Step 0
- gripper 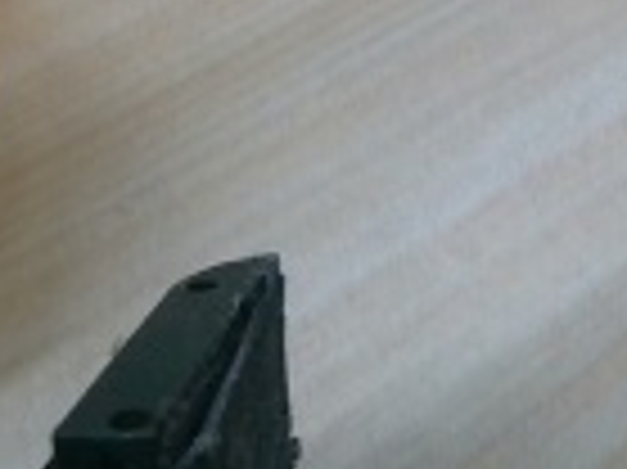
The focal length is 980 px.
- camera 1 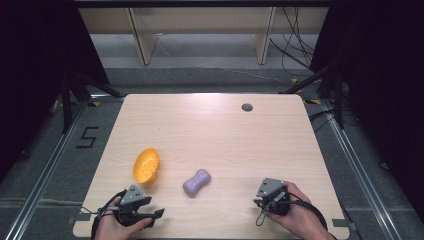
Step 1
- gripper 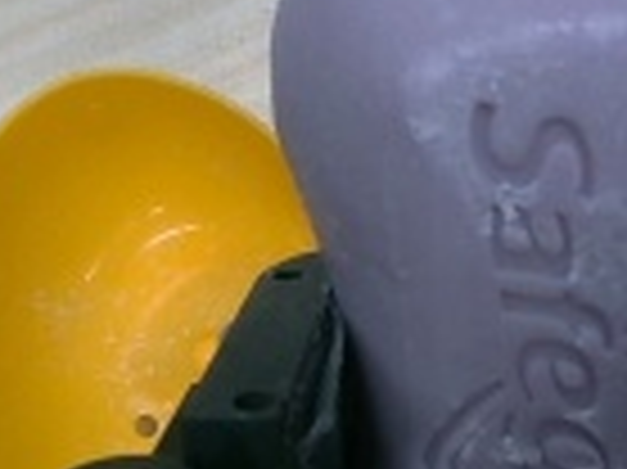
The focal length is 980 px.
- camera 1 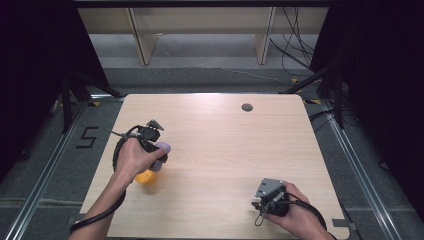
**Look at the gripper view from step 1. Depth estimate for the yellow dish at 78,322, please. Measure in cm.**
~17.4 centimetres

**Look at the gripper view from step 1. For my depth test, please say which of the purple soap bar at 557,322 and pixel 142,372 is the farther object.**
Pixel 142,372

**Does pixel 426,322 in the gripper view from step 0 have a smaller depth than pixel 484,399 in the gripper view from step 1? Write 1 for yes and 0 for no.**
0

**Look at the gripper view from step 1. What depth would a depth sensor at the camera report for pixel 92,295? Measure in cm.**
~17.3 centimetres

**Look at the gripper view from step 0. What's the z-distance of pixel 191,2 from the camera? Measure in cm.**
~15.9 centimetres

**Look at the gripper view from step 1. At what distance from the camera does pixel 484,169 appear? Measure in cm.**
~6.6 centimetres

